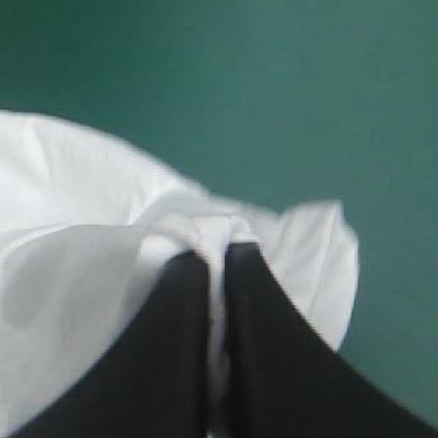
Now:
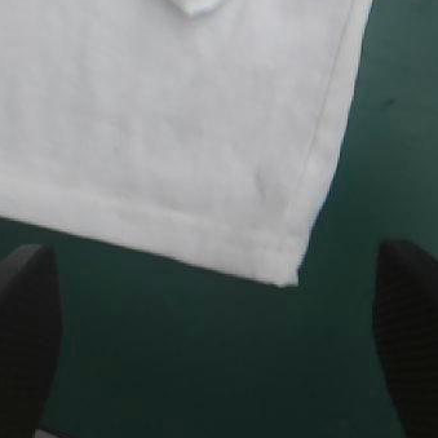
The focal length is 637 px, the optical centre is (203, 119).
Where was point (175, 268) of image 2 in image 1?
out of view
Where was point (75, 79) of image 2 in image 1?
out of view
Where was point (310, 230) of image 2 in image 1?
out of view
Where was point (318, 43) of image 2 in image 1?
out of view
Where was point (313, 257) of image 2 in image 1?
out of view
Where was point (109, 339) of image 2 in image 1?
out of view
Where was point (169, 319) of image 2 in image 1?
out of view
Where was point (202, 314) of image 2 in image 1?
out of view
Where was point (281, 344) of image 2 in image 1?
out of view
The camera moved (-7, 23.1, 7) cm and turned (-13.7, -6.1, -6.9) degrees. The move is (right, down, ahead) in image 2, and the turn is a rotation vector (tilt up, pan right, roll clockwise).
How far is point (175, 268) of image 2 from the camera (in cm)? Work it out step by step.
In image 1: out of view, so can't triangulate
Depth by eye ≈ 27.3 cm
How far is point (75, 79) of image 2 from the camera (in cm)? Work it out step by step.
In image 1: out of view, so can't triangulate
Depth by eye ≈ 28.6 cm
